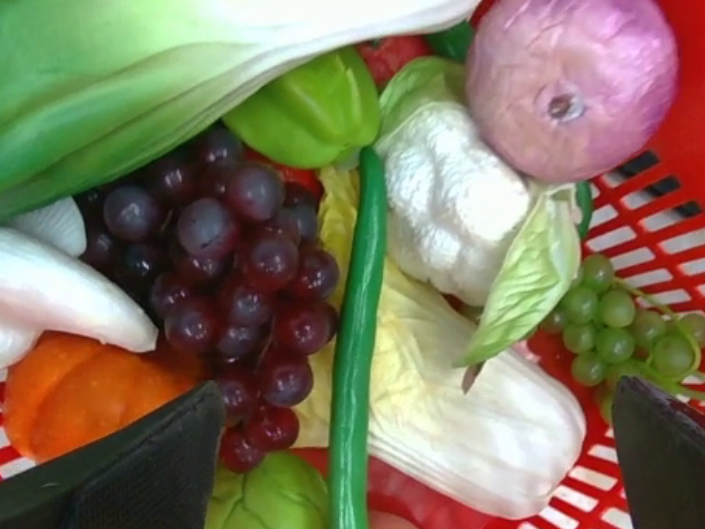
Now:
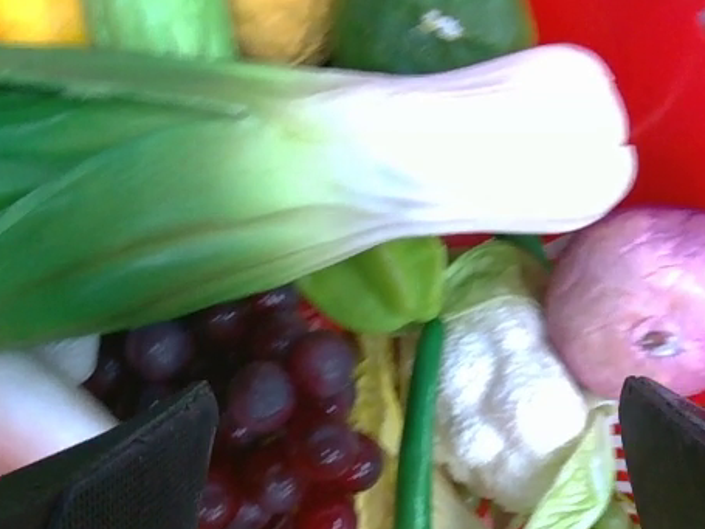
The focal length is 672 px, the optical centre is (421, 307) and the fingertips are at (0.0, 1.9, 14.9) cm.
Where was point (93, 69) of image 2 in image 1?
out of view
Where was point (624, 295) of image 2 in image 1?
[516, 68]
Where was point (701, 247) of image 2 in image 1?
out of view
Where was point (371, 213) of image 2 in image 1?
[246, 42]
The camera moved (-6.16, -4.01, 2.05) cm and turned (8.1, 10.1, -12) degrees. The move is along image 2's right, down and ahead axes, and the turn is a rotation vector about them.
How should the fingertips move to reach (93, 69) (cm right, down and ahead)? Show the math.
Match in image 1: out of view, so can't triangulate
Estimated depth ~ 14.4 cm
Right of the camera = (x - centre x) * depth / focal length = (93 - 421) * 14.4 / 672 = -7.0 cm
Down from the camera = (y - centre y) * depth / focal length = (69 - 307) * 14.4 / 672 = -5.1 cm
Offset = (right, down, depth) - fingertips = (-7.0, -5.1, 14.4) - (0.0, 1.9, 14.9) = (-7.0, -7.0, -0.5) cm
Would the fingertips close on that exact spot? no
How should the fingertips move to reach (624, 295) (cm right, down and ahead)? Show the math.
Match in image 1: (516, 68)
Lens distortion: small
With the camera's turn undone = (516, 68) rotated by (-8.1, -10.1, 12) degrees = (432, 184)
Shift in x = 432 - 624 = -192 px
Pixels from centre = 432 - 421 = 11 px
Depth = (focal length * move right - pixels from centre * move ahead) / shift = (672 * (-6.16) - 11 * 2.05) / (-192) = (-4139.52 - 22.55) / (-192) = -4162.07 / (-192) = 21.7 cm
Right of the camera = (x - centre x) * depth / focal length = (624 - 421) * 21.7 / 672 = 6.6 cm
Down from the camera = (y - centre y) * depth / focal length = (295 - 307) * 21.7 / 672 = -0.4 cm
Offset = (right, down, depth) - fingertips = (6.6, -0.4, 21.7) - (0.0, 1.9, 14.9) = (6.6, -2.3, 6.8) cm
Would the fingertips close on that exact spot? no
